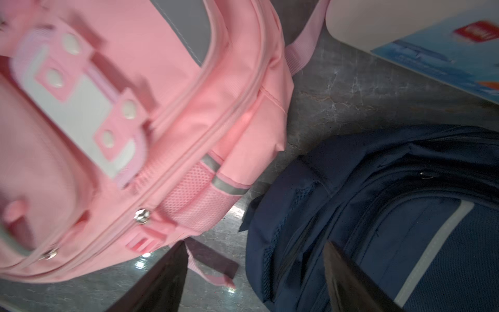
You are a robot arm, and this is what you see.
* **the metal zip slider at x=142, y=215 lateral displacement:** 3.8 in to the left
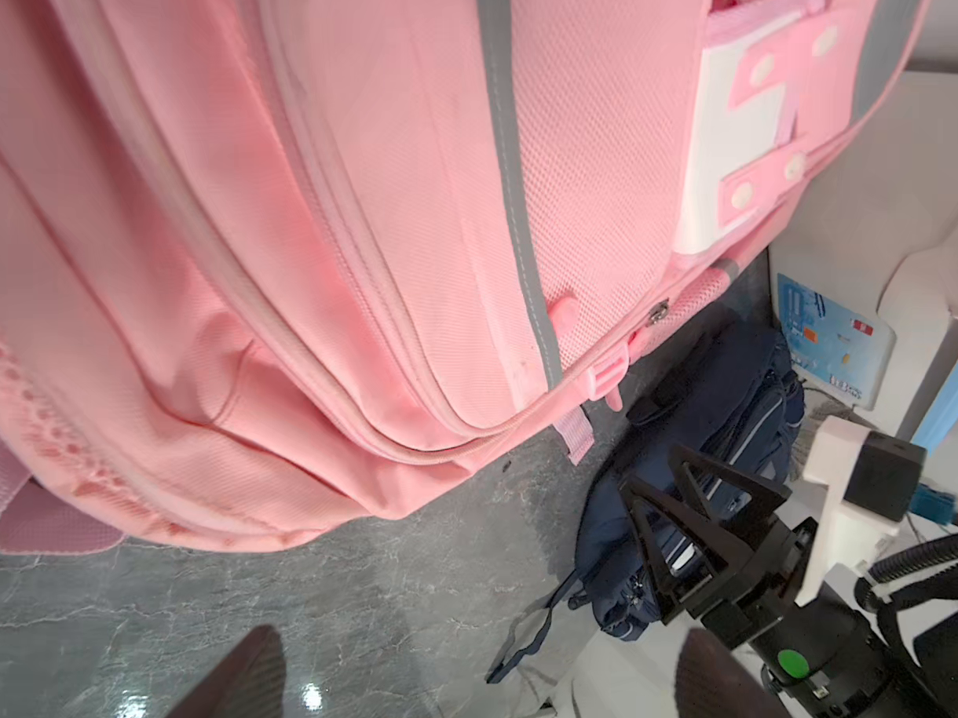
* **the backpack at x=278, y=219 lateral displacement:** 1.8 in to the left
